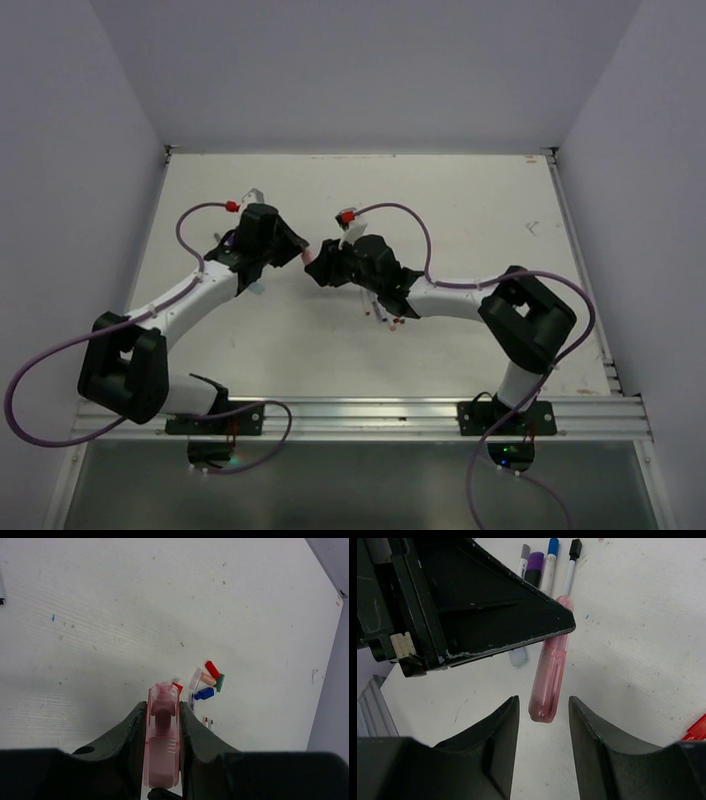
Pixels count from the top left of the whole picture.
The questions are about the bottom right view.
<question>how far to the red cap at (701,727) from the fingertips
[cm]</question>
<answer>14.0 cm</answer>
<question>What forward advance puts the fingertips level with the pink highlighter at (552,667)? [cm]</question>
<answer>0.9 cm</answer>
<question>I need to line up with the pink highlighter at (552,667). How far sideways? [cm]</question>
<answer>0.6 cm right</answer>
